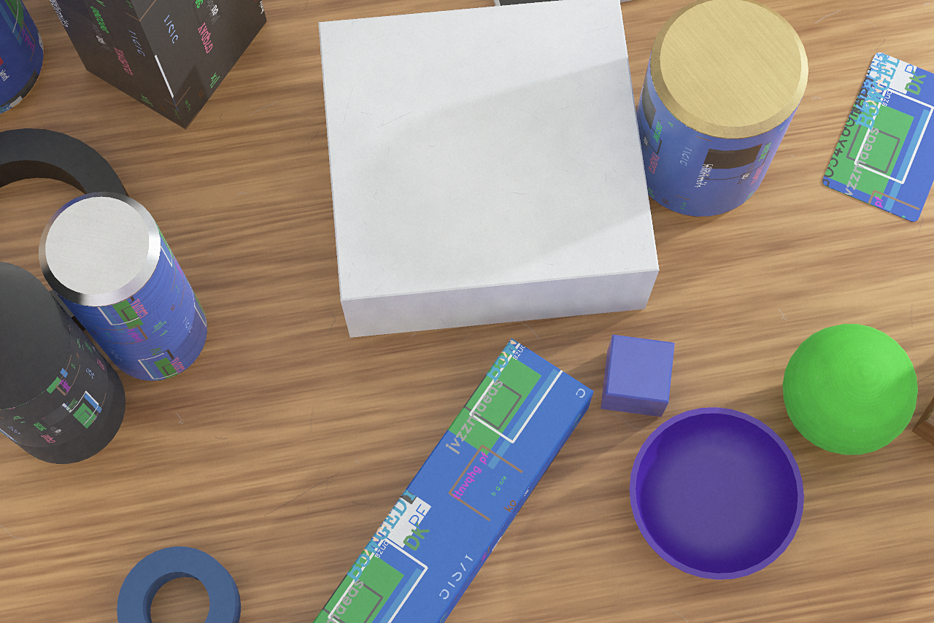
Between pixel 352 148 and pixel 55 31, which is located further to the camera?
pixel 55 31

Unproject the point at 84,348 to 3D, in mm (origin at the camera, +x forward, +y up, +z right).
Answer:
(698, -17, -174)

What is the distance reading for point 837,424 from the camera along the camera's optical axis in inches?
28.51

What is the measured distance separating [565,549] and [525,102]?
0.729 ft

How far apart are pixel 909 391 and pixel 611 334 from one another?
152 mm

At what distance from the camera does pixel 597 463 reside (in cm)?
77.1

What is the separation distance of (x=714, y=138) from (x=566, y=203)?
0.080 m

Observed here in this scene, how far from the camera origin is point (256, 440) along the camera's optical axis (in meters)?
0.775

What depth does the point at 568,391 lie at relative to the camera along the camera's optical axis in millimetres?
744

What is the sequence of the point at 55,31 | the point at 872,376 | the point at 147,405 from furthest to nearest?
the point at 55,31, the point at 147,405, the point at 872,376

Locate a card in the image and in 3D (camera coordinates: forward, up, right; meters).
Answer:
(888,140), at (0.823, 0.092, 0.226)

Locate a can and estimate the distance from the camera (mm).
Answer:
(123, 284), 658 mm

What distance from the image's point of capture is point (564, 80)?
2.507 ft

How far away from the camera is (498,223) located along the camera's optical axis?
2.433ft

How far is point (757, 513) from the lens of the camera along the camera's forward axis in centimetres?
75.8

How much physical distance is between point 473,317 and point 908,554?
0.805 feet

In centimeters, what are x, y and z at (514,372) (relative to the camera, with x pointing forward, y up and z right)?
(74.7, -3.0, 2.3)

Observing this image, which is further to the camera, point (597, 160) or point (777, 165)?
point (777, 165)

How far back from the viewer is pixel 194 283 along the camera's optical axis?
0.800m
